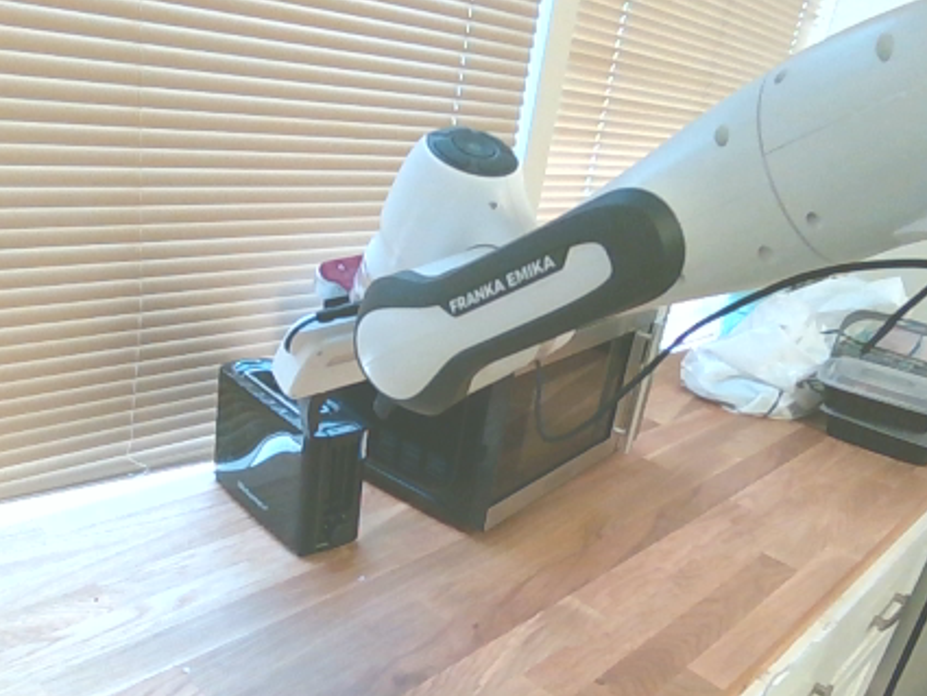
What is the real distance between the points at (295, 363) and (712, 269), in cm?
37.3
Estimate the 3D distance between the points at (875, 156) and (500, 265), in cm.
20.0
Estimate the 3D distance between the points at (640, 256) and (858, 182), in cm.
10.6
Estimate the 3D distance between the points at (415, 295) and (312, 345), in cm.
17.6
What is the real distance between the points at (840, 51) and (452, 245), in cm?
30.1
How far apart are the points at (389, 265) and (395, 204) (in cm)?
5.1
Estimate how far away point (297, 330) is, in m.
0.69
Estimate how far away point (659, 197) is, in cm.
44.9
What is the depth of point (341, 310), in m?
0.70
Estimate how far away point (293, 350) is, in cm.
70.9
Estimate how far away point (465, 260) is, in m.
0.60
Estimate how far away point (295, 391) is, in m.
0.74
